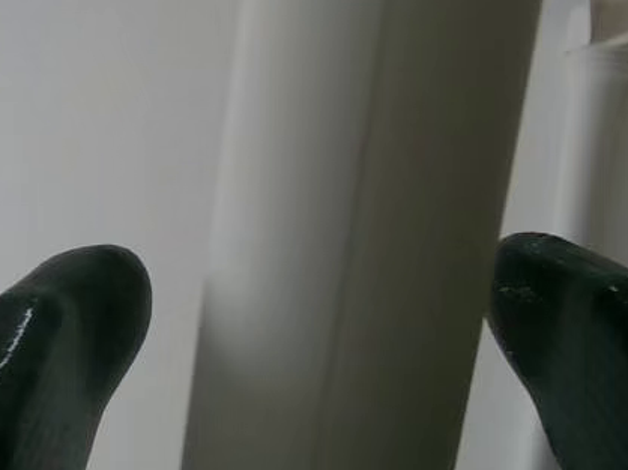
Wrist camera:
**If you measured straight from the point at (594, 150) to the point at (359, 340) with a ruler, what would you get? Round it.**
45 cm

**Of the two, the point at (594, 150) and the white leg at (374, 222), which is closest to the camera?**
the white leg at (374, 222)

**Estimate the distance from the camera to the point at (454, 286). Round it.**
7 cm

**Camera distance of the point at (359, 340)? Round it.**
7 cm

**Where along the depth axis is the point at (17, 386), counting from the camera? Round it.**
6 cm

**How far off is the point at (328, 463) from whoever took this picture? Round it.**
7 cm

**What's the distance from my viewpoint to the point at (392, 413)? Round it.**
7 cm

